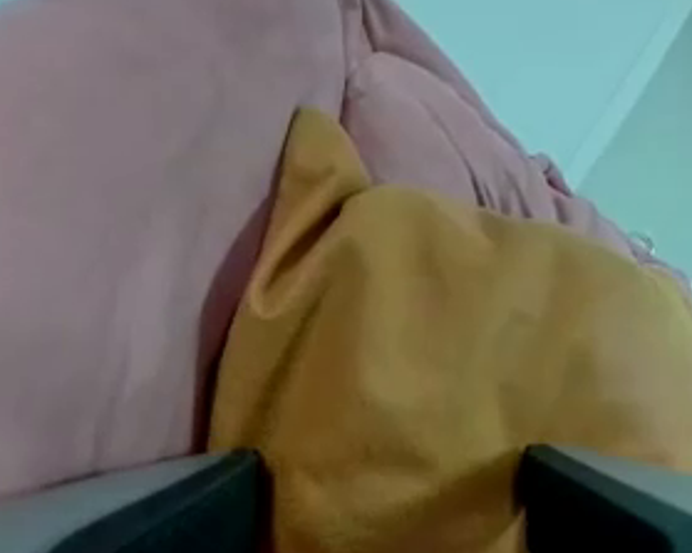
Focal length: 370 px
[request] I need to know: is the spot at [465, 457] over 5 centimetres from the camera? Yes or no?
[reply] Yes
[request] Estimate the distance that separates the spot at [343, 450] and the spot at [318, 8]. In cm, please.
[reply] 17.8 centimetres
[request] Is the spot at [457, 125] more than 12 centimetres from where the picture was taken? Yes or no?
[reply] Yes
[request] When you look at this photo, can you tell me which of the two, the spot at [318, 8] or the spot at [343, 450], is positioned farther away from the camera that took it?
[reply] The spot at [318, 8]
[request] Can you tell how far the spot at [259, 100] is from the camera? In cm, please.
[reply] 11.6 centimetres
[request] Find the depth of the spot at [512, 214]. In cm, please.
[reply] 23.5 centimetres
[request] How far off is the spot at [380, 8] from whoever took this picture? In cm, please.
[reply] 21.3 centimetres
